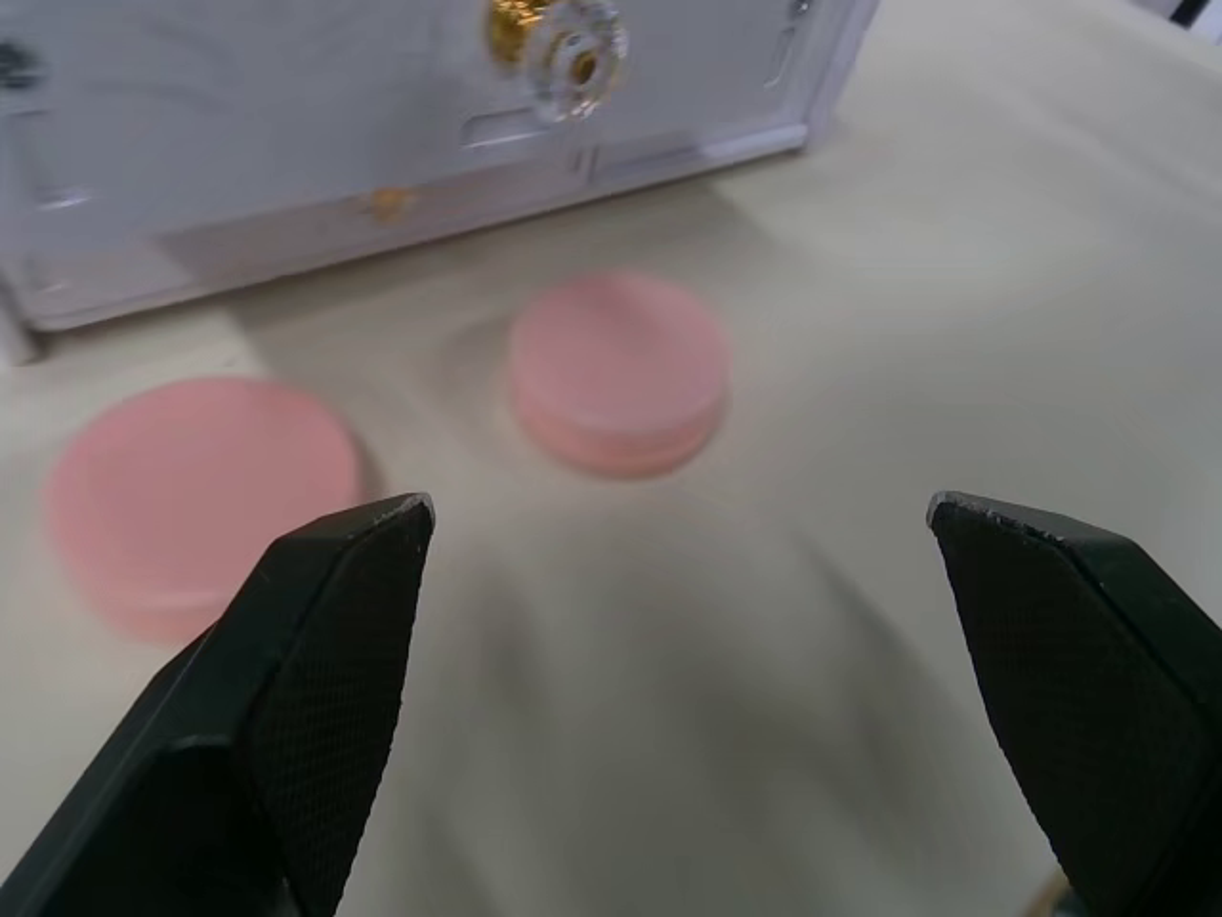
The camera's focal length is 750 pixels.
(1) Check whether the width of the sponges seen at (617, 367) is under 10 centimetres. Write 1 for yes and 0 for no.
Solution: 1
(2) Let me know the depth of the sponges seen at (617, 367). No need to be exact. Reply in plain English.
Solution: The distance between the lens and the sponges seen at (617, 367) is 18 centimetres.
